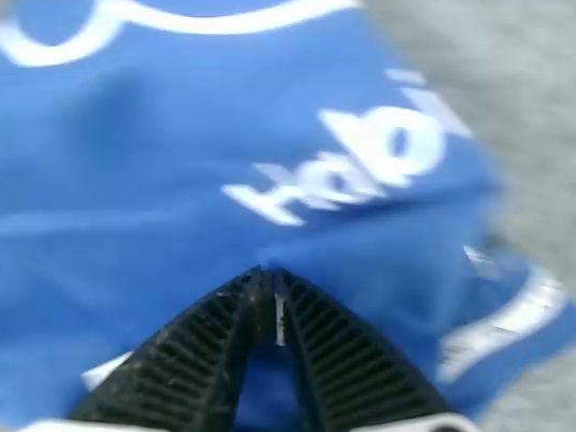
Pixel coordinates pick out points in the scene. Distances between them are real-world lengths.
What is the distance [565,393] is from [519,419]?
0.02m

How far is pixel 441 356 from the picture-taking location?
14.4 centimetres

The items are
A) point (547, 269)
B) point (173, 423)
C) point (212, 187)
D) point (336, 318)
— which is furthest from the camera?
point (547, 269)

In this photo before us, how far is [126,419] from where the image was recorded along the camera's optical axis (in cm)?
8.2

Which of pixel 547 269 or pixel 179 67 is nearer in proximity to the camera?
pixel 179 67

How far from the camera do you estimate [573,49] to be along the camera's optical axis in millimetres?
124

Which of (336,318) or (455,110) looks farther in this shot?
(455,110)

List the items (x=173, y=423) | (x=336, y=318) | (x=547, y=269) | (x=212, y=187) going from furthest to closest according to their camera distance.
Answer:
1. (x=547, y=269)
2. (x=212, y=187)
3. (x=336, y=318)
4. (x=173, y=423)

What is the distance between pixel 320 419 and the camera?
0.276ft

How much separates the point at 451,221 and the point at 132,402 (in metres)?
0.09

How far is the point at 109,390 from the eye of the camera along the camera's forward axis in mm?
88

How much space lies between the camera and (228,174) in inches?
5.04

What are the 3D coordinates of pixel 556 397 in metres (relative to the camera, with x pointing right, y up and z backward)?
(0.096, -0.065, -0.170)

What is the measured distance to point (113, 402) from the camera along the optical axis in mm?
85

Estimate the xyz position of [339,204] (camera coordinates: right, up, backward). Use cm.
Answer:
(1.4, 0.3, -13.0)

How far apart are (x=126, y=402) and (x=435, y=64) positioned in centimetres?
10.7

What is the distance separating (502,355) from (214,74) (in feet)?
0.38

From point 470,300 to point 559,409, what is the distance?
0.07 meters

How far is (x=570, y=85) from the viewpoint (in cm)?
12.8

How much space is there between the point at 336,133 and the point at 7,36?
0.279 feet

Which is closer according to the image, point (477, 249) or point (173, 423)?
point (173, 423)

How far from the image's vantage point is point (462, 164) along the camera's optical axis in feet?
0.42

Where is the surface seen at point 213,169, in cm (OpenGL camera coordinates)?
(-2.0, 1.2, -12.8)
